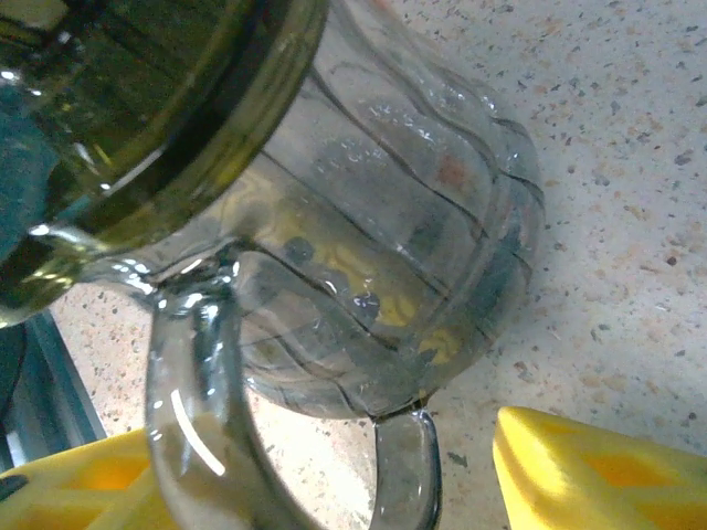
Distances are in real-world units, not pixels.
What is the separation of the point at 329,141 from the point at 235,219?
0.065ft

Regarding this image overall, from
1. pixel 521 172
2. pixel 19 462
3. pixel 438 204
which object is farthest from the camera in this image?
pixel 19 462

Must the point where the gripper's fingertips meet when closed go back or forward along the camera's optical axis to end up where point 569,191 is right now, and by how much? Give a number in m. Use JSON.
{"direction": "forward", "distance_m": 0.027}

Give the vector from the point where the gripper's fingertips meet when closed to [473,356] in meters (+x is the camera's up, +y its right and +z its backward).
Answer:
(0.014, 0.027, -0.010)

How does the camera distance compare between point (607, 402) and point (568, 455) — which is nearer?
point (568, 455)

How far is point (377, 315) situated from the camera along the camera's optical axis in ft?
0.276

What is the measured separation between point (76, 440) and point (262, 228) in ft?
0.620

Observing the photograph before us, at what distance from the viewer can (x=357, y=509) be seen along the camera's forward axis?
12.1 cm

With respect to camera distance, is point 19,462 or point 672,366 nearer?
point 672,366

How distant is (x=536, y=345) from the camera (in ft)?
0.367

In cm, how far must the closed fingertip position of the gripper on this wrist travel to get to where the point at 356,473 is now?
4.0

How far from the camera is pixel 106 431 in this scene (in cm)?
18.2

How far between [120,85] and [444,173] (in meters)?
0.059

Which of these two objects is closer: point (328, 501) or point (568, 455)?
point (568, 455)

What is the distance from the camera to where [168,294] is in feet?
0.187

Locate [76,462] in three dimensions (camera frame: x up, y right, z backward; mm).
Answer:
(-31, -45, -68)

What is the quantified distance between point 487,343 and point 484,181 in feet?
0.127

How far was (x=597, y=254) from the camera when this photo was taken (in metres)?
0.111

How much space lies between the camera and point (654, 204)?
0.108 m

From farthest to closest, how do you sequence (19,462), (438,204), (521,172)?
(19,462) → (521,172) → (438,204)

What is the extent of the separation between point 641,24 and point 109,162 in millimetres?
146

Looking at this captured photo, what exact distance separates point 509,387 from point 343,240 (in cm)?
6.7

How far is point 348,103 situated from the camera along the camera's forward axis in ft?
0.229

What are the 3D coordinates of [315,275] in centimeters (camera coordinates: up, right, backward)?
(-0.1, -0.7, -7.4)

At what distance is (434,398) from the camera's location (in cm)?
12.0

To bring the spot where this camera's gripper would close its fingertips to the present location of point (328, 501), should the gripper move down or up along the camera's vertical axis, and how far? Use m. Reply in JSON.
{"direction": "down", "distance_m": 0.033}

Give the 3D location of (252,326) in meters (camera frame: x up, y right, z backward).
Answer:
(-0.010, -0.018, -0.074)
